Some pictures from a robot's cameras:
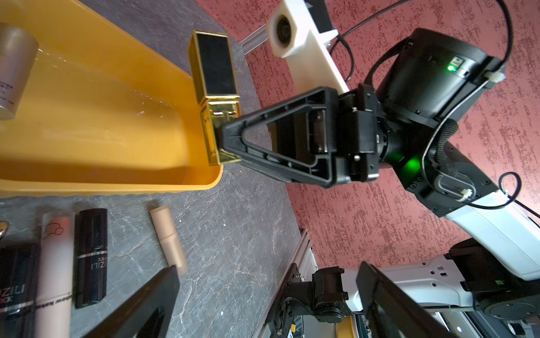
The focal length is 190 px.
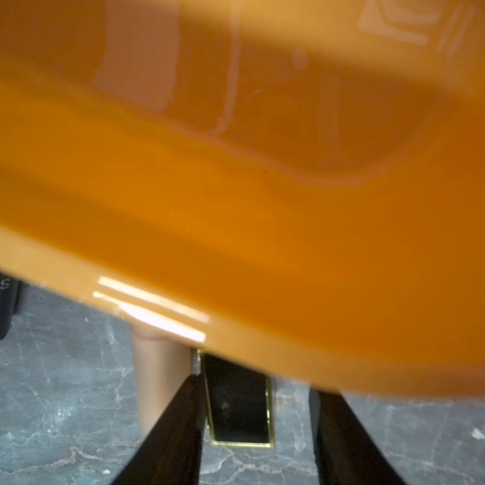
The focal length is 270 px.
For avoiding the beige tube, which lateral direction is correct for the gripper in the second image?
Right
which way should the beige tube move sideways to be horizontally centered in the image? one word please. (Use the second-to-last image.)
Right
